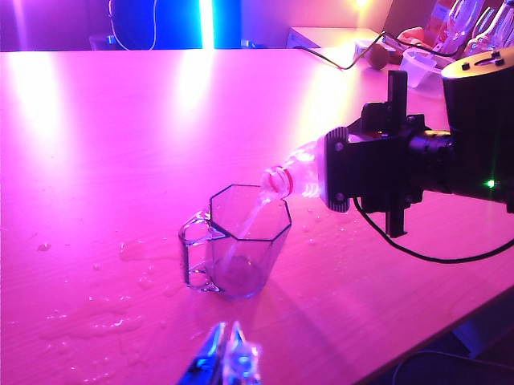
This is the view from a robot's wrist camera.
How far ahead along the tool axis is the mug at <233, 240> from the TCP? 19.4 cm.
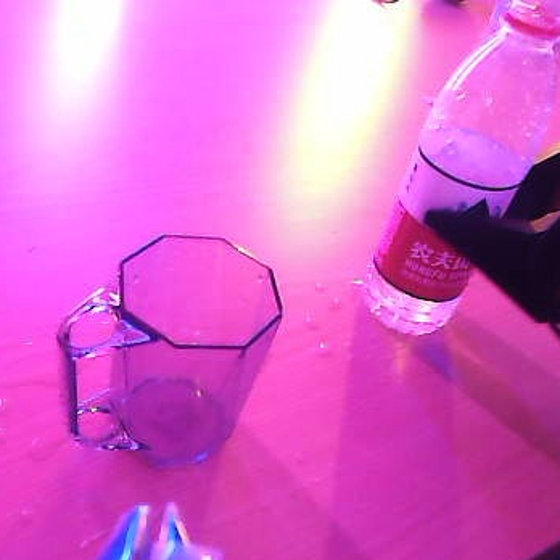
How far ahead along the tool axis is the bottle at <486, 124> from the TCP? 32.7 cm.
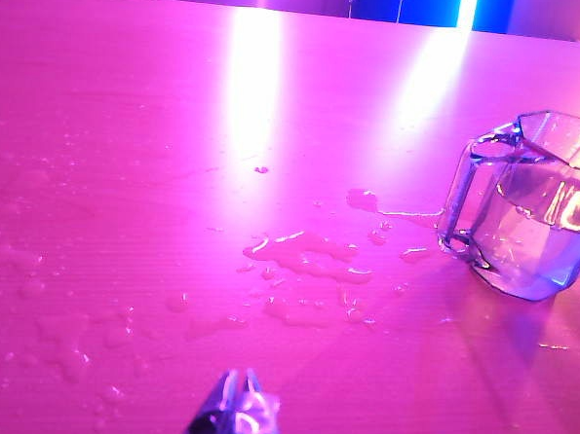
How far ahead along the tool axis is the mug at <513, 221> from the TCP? 16.8 cm.
